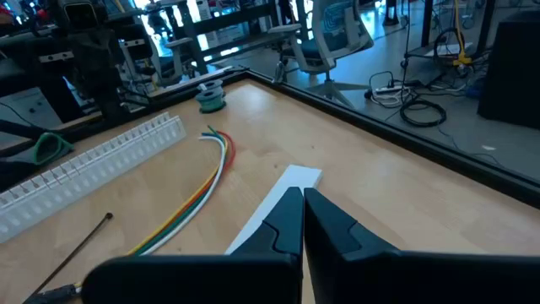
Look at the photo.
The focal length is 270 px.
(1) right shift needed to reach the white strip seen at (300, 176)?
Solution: Yes.
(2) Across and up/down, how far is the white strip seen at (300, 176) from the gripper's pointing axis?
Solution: 2.7 cm right / 10.8 cm down.
